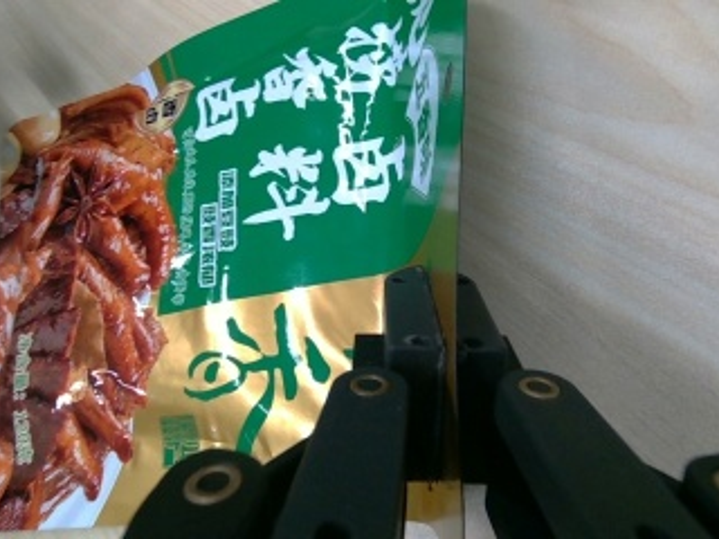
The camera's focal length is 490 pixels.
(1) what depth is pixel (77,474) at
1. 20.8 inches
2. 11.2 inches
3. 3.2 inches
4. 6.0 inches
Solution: 4. 6.0 inches
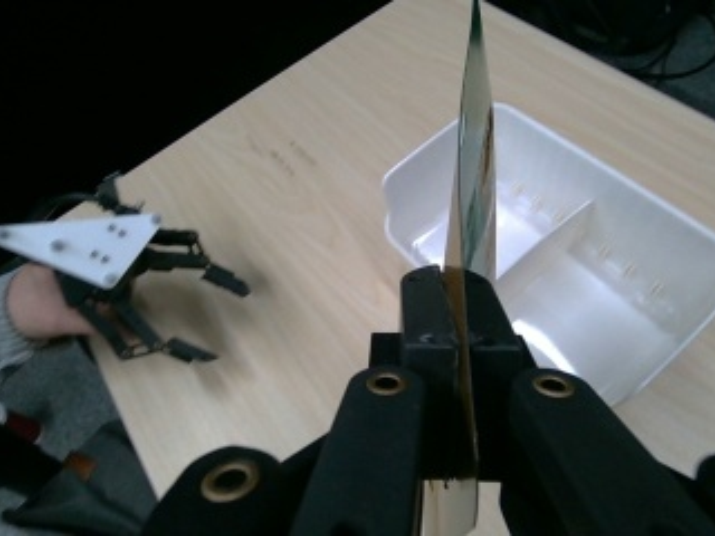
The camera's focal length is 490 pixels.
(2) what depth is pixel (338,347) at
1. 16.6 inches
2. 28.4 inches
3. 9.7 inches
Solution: 1. 16.6 inches
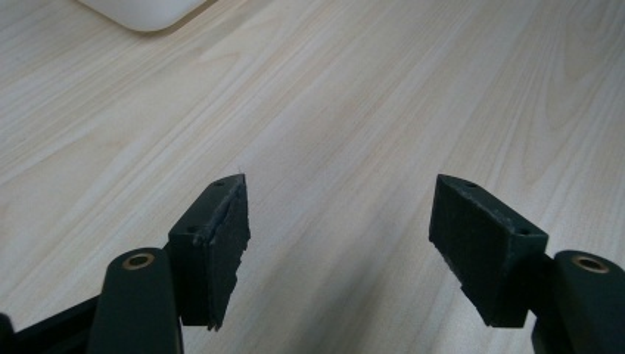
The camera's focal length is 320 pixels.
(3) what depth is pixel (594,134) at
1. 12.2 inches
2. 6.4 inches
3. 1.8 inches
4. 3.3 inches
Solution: 2. 6.4 inches
